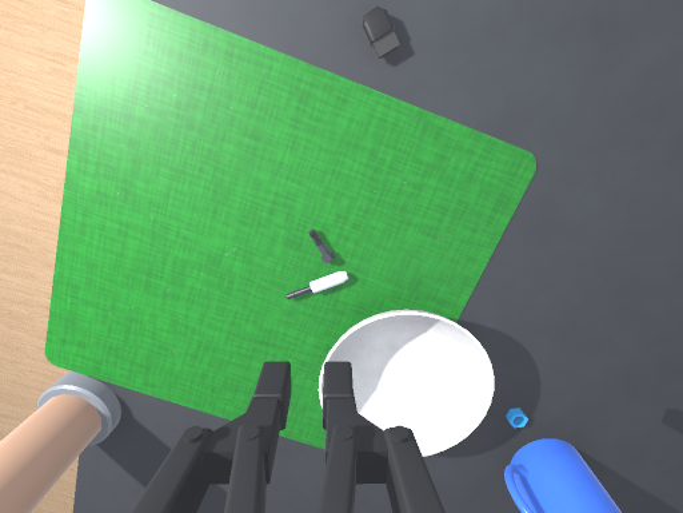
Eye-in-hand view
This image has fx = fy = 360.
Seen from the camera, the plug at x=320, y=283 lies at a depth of 37 centimetres.
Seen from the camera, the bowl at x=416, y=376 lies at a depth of 41 centimetres.
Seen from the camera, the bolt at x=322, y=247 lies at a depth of 36 centimetres.
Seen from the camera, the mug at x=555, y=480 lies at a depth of 39 centimetres.
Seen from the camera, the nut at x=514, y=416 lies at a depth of 42 centimetres.
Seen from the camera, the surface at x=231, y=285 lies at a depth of 39 centimetres.
